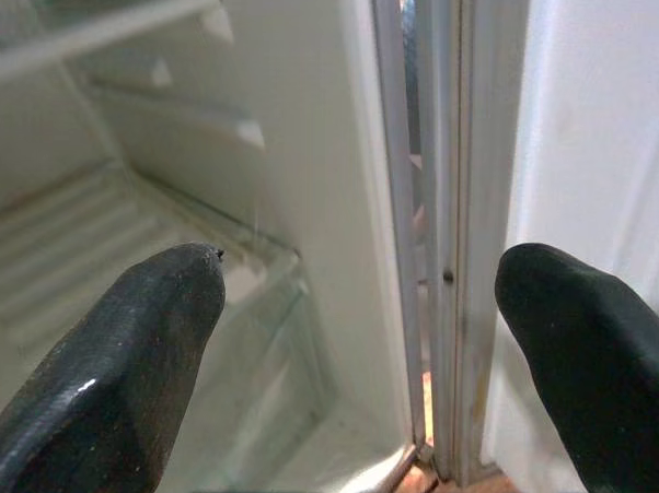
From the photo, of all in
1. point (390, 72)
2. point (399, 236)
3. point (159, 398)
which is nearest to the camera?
point (159, 398)

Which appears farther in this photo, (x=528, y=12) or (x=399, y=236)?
(x=399, y=236)

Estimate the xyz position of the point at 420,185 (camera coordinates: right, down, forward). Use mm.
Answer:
(51, -34, 243)

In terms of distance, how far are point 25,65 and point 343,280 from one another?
0.752 feet

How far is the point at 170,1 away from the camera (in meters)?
0.212

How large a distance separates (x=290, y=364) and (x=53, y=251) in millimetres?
215

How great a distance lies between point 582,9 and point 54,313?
33.2cm

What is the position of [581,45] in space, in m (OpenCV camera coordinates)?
(0.091, -0.073, 0.157)

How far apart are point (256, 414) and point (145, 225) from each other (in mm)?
187

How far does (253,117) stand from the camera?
11.21 inches

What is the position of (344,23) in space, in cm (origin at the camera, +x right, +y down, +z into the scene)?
(0.7, -10.4, 20.4)

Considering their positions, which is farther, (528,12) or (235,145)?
(235,145)

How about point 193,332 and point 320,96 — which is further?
point 320,96

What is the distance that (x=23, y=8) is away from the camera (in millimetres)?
374

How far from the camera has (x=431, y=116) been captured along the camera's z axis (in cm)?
21.4

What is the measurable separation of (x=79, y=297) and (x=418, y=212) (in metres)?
0.234

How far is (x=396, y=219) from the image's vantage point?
26.6 centimetres

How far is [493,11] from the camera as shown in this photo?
17.1cm

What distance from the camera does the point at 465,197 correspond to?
23.1cm

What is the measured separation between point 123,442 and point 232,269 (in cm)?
25.6

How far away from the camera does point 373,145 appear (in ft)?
0.781

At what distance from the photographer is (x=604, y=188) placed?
184 mm

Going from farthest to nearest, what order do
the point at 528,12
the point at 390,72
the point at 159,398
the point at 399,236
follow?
the point at 399,236
the point at 390,72
the point at 528,12
the point at 159,398
